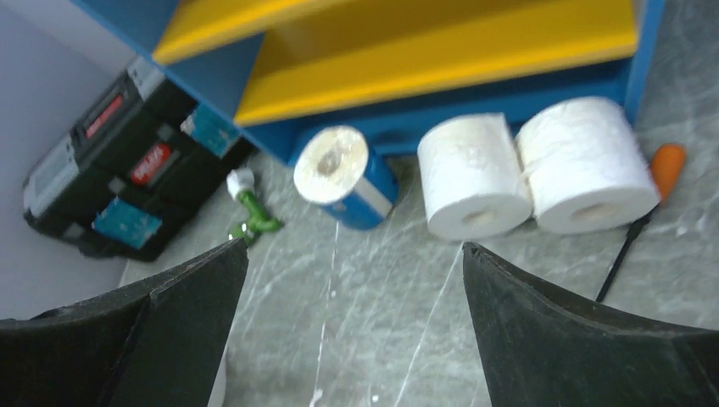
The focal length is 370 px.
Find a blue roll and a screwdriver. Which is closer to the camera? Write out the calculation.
Blue roll: at (343, 174), depth ≈ 45.1 cm
Screwdriver: at (668, 170), depth ≈ 36.7 cm
Depths: 36.7 < 45.1
Answer: screwdriver
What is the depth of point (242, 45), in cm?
56.6
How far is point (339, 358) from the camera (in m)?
0.47
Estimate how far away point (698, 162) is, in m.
0.38
